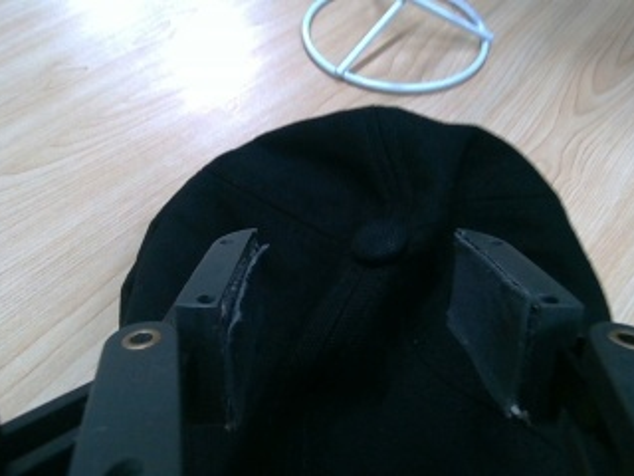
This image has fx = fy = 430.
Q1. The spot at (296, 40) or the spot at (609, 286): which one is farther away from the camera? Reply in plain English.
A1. Of the spot at (296, 40) and the spot at (609, 286), the more remote from the camera is the spot at (296, 40).

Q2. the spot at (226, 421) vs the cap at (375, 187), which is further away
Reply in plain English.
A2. Of the spot at (226, 421) and the cap at (375, 187), the more distant from the viewpoint is the cap at (375, 187).

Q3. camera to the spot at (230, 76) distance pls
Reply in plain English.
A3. The distance from the camera to the spot at (230, 76) is 29.5 cm.

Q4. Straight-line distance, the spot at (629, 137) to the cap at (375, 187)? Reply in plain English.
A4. The distance from the spot at (629, 137) to the cap at (375, 187) is 19.1 cm.

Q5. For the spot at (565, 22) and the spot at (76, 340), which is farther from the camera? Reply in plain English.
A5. Seen from the camera, of the spot at (565, 22) and the spot at (76, 340) the further one is the spot at (565, 22).

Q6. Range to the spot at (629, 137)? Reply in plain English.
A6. The spot at (629, 137) has a depth from the camera of 27.1 cm.

